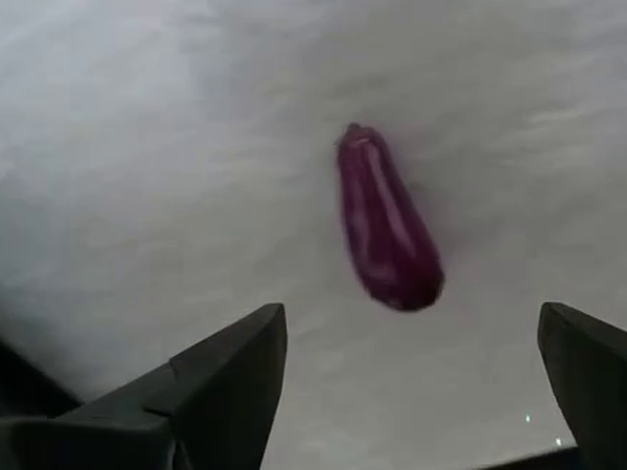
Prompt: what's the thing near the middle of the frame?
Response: A purple eggplant

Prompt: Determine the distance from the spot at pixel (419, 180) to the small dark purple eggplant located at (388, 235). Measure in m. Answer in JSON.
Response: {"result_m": 0.024}

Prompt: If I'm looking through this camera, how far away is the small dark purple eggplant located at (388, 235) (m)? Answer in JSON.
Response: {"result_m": 0.126}

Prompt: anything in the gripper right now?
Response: No, it's empty

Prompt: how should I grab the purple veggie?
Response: Gently, across its narrow width

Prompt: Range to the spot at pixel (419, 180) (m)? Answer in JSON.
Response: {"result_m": 0.139}

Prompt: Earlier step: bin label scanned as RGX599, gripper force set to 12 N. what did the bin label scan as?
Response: RGX599

